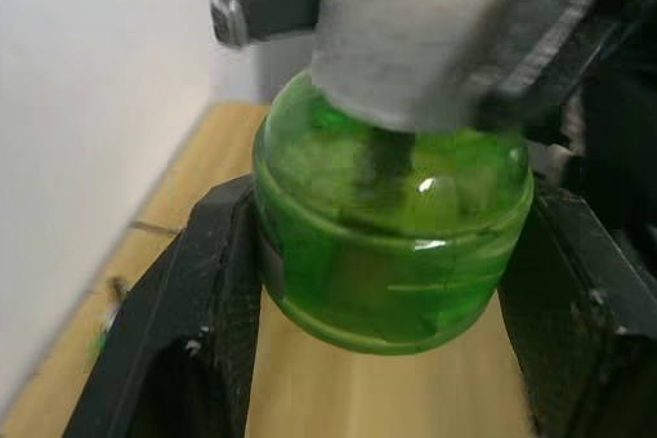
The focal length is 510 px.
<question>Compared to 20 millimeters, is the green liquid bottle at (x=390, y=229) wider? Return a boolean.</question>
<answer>true</answer>
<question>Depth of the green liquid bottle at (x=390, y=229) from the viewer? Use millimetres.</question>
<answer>Somewhere near 61 millimeters.</answer>
